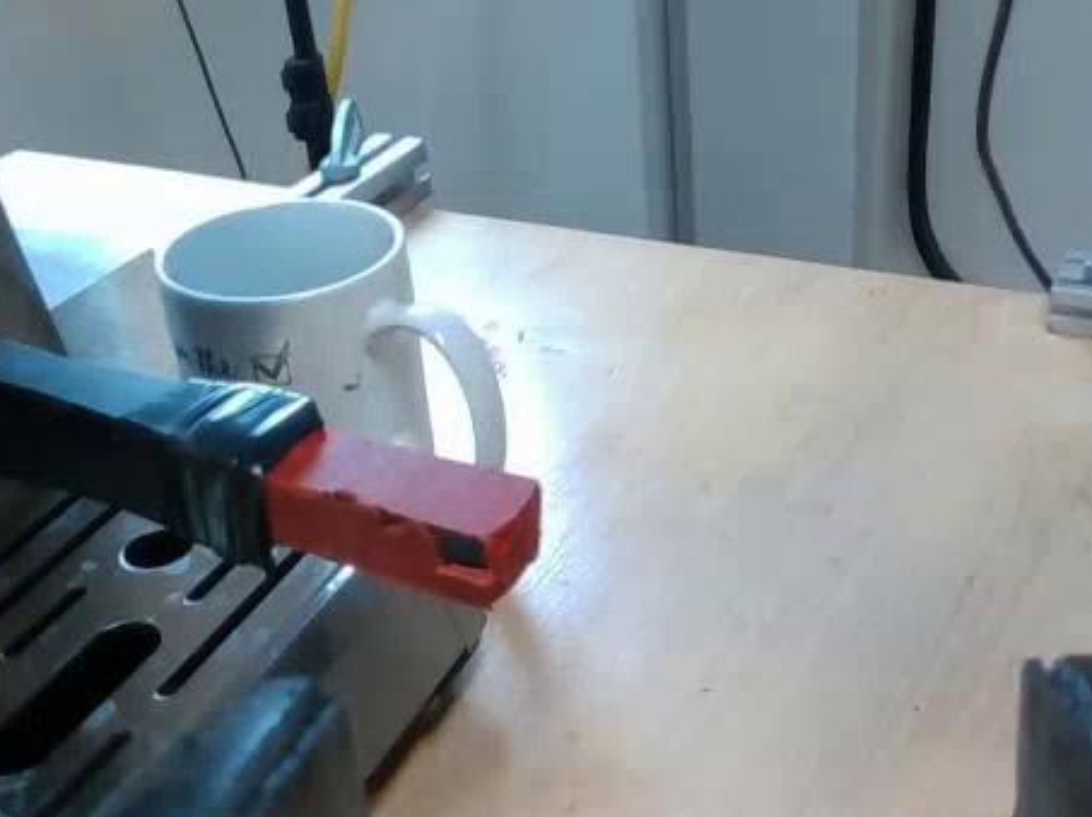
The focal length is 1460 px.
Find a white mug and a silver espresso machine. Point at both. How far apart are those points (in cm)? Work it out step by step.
White mug: pixel (297, 312), depth ≈ 45.1 cm
Silver espresso machine: pixel (44, 639), depth ≈ 37.5 cm
Difference across the image ≈ 10.2 cm
Depth difference = 45.1 − 37.5 = 7.6 cm
Straight-line distance = √(difference across the image² + depth difference²) = √(10.2² + 7.6²) = 12.7 cm
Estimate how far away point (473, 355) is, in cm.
45.9
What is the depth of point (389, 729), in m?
0.39
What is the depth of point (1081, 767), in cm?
10.3
